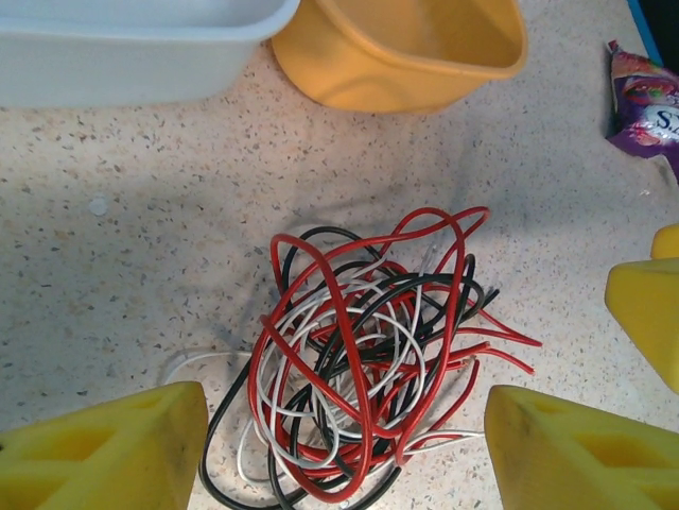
Suppose the white tub near (69, 52) moved straight down the image without any sideways drift. Would it end up in the right half of the frame?
=> no
Moving the white tub near (69, 52) the least distance sideways to touch a side border, which border, right or left, would it touch?
=> left
